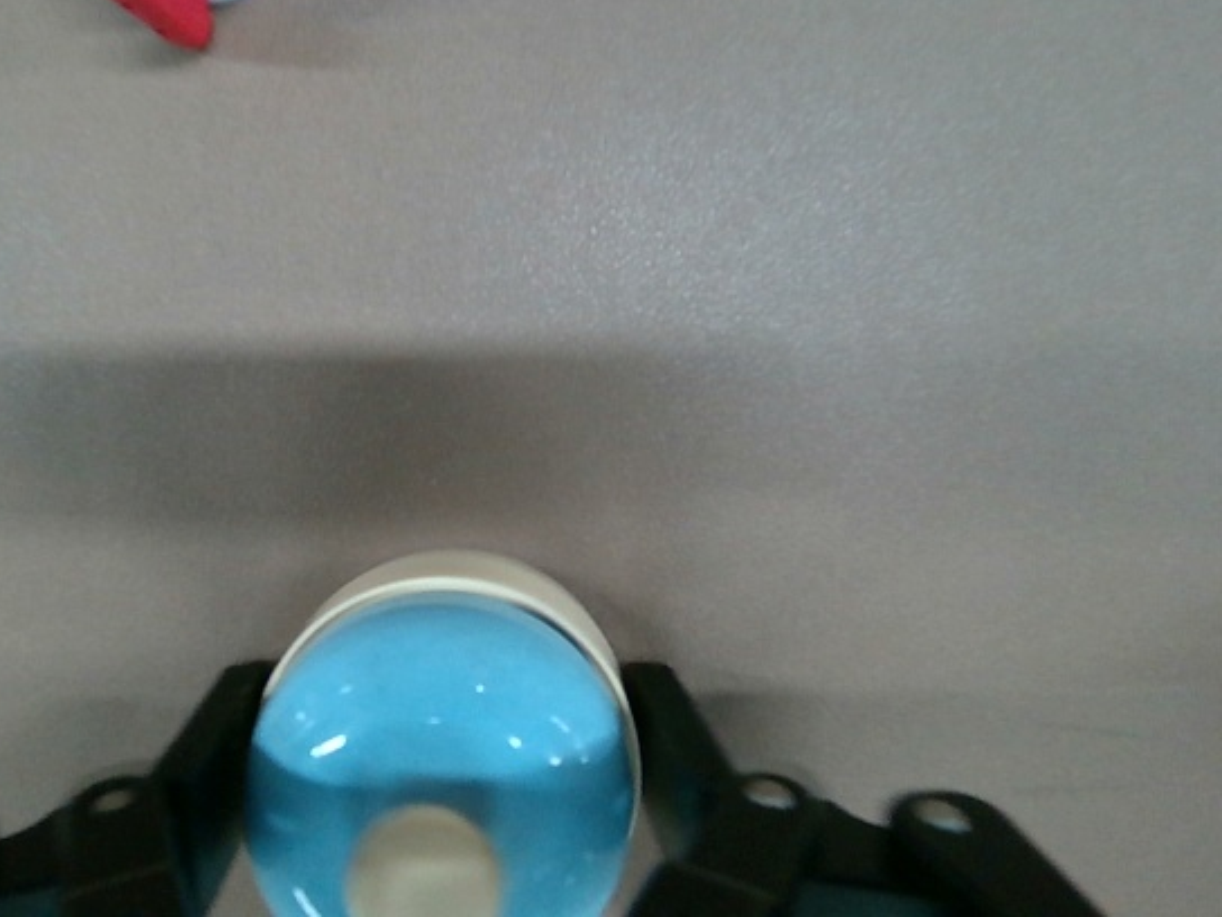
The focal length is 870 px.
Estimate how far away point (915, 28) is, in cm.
14.0
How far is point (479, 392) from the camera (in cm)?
14.5
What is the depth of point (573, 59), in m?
0.142
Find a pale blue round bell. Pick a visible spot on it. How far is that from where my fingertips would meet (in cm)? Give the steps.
Where the fingertips would meet: at (451, 697), depth ~ 16.4 cm
Pale blue round bell: at (450, 702), depth ~ 11.8 cm
Forward = object depth - fingertip depth = 11.8 - 16.4 = -4.6 cm
Right of the fingertips ~ 0.3 cm
Down from the fingertips ~ -1.6 cm
Straight-line distance = sqrt(forward**2 + right**2 + down**2) = sqrt((-4.6)**2 + 0.3**2 + (-1.6)**2) = 4.9 cm
